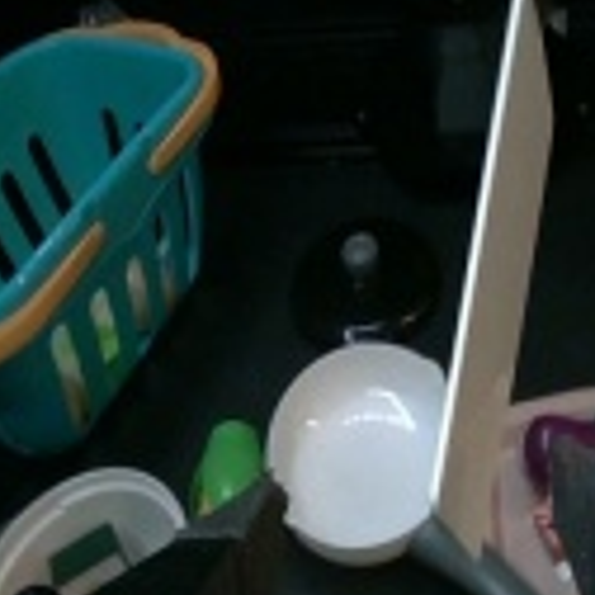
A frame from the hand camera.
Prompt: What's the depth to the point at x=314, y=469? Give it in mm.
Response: Approx. 465 mm.

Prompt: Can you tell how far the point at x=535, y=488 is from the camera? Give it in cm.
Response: Approx. 43.0 cm.

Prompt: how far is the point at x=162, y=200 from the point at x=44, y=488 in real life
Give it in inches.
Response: Approx. 6.7 in.

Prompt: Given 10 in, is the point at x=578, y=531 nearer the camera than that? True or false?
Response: True.

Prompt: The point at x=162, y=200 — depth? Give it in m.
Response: Approx. 0.536 m.

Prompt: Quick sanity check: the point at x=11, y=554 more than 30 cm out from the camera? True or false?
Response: True.

